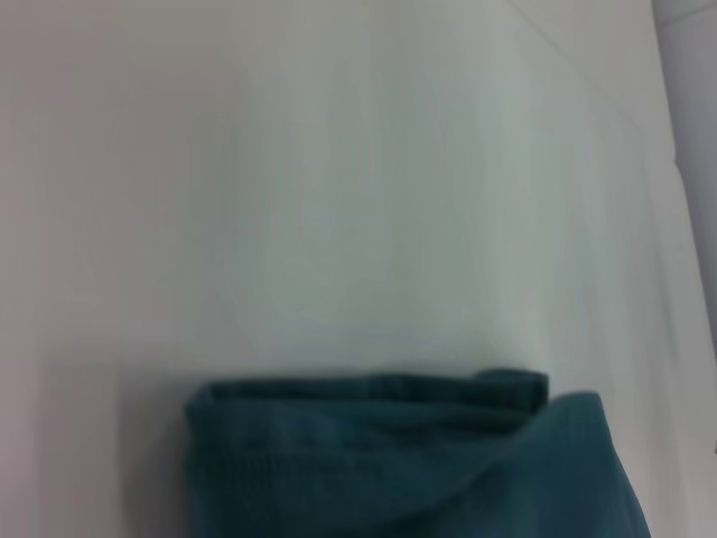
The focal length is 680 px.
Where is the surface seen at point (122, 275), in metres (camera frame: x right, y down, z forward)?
(-0.061, 0.000, 0.184)

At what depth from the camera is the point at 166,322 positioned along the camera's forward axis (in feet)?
0.632

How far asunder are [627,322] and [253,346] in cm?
39.4

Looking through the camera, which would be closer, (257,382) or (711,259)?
(257,382)

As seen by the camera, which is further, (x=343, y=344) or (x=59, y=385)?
(x=343, y=344)

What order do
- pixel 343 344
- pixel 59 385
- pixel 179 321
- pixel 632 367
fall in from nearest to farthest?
pixel 59 385, pixel 179 321, pixel 343 344, pixel 632 367

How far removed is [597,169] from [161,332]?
0.439m

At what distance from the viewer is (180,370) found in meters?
0.193

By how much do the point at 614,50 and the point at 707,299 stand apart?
0.994 ft

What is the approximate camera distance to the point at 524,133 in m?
0.434

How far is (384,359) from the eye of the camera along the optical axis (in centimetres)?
27.0

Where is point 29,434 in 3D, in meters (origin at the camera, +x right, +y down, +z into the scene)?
(-0.074, 0.037, 0.158)

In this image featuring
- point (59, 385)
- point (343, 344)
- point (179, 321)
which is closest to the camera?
point (59, 385)

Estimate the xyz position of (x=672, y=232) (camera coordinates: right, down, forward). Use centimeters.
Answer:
(32.6, -4.2, 69.9)

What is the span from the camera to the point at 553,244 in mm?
438

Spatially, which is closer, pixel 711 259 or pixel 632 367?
pixel 632 367

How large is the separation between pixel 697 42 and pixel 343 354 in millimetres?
738

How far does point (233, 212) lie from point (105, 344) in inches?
2.49

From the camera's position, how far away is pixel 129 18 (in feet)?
0.667

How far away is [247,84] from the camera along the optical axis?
23.8cm

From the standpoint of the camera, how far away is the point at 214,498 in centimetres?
17.6

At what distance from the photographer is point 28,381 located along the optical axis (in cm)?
16.0

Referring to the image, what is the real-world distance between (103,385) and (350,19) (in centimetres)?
19.6
